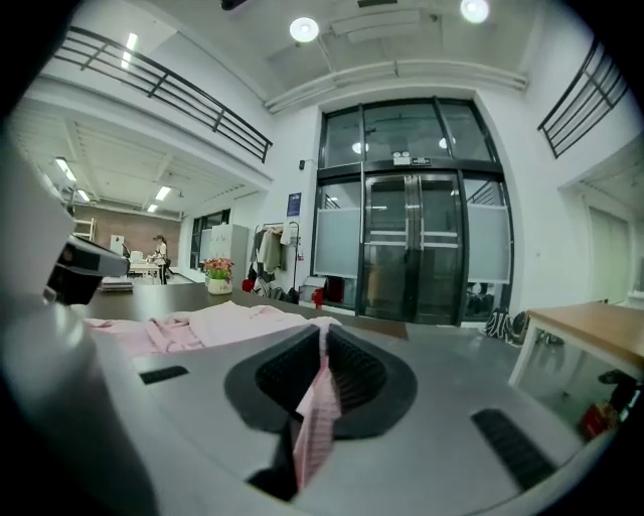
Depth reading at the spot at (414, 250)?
around 2.14 meters

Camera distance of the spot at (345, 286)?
around 2.63 meters

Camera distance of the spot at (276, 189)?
around 2.96 meters

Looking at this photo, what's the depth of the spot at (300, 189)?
around 2.71 meters

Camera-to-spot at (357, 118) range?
around 2.68 meters

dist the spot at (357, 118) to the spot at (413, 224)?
around 2.67 meters

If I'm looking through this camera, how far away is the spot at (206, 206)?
around 4.28 meters

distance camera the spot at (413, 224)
around 2.16 meters

